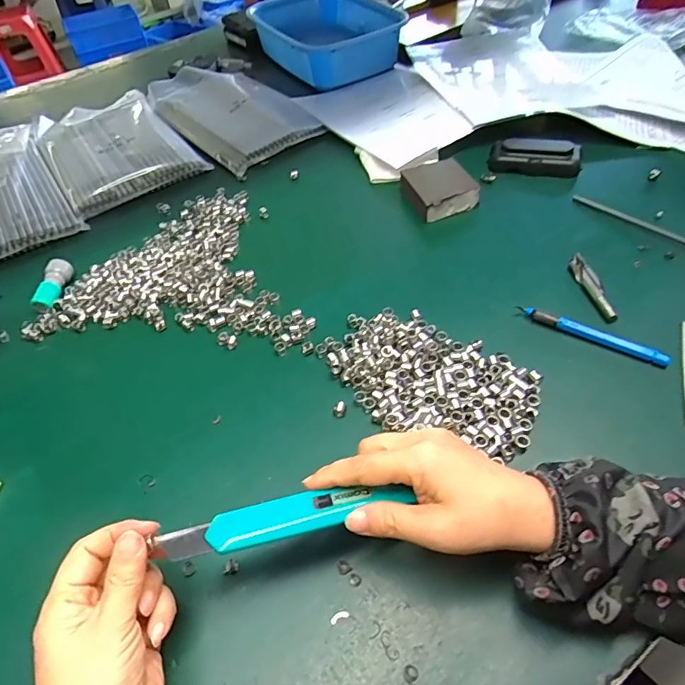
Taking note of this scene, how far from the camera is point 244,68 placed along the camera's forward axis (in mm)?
898

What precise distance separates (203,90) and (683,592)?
2.917 feet

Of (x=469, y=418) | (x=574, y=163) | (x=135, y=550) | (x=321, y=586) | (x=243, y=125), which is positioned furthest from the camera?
(x=243, y=125)

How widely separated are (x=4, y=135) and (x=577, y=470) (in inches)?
35.71

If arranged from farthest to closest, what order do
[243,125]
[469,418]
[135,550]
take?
[243,125] → [469,418] → [135,550]

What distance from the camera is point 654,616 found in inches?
10.46

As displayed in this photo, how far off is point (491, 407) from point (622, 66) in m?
0.645

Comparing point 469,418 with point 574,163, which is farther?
point 574,163

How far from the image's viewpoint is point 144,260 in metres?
0.545

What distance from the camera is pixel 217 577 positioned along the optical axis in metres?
0.320

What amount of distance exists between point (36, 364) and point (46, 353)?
15 mm

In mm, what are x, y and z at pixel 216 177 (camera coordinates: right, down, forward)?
(-175, -228, 662)

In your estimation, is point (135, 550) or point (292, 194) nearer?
point (135, 550)

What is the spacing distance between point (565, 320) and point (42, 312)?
519 millimetres

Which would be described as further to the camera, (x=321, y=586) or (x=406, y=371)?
(x=406, y=371)

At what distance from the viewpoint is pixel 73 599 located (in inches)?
9.93

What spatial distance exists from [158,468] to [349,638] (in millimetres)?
196

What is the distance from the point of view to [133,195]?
25.35 inches

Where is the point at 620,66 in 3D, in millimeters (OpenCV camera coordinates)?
(416, -413, 714)

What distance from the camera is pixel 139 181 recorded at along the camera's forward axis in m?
0.650

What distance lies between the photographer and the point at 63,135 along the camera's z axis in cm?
75.7

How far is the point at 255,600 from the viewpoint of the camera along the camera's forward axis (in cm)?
31.1

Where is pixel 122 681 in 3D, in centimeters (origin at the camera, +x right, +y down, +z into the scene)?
(-10.5, 16.3, 22.9)
